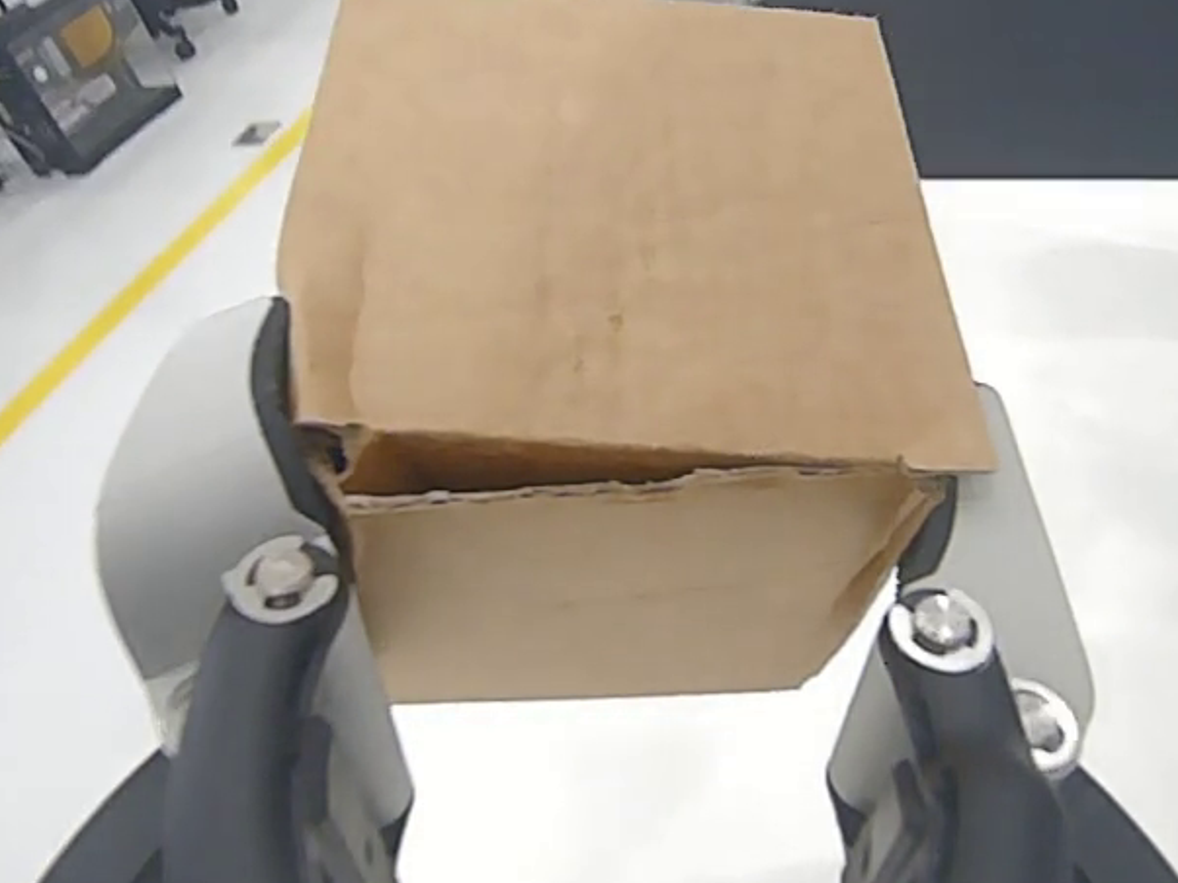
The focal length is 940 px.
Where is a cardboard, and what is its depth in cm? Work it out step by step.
Location: (637, 399)
Edges: (293, 343), (953, 323)
Apparent span = √((953 − 293)² + (343 − 323)²) = 660 px
Physical span ≈ 7.6 cm
Distance = focal length × physical span / apparent span = 940 × 7.6 / 660 = 10.8 cm
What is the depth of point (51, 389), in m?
1.980
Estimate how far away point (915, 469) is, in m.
0.102
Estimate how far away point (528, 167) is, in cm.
11.8
